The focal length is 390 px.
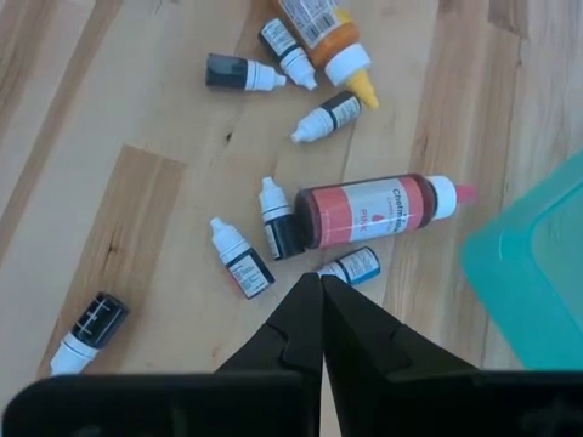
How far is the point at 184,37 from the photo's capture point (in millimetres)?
247

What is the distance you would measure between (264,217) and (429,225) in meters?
0.12

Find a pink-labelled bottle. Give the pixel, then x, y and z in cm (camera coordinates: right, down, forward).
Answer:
(371,208), at (4.4, -0.6, 22.2)

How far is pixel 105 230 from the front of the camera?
21.5 cm

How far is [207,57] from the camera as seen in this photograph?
9.79 inches

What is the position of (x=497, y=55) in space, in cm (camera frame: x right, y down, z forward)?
(16.2, -12.9, 31.3)

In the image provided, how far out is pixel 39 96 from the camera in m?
0.22

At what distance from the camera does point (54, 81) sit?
0.22 metres

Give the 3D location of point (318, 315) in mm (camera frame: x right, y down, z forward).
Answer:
(5, 19, 79)

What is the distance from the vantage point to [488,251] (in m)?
0.24

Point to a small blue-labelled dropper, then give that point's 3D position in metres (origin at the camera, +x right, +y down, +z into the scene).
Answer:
[354,264], at (0.036, 0.027, 0.232)

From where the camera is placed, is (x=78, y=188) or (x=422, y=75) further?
(x=422, y=75)

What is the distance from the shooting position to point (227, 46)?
0.832 ft

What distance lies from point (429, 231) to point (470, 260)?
3.2cm

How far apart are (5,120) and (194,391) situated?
9.52 inches

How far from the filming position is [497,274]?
0.774 ft

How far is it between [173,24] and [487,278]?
25.3cm

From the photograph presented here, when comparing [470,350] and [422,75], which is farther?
[422,75]

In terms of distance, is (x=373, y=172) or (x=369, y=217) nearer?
(x=369, y=217)
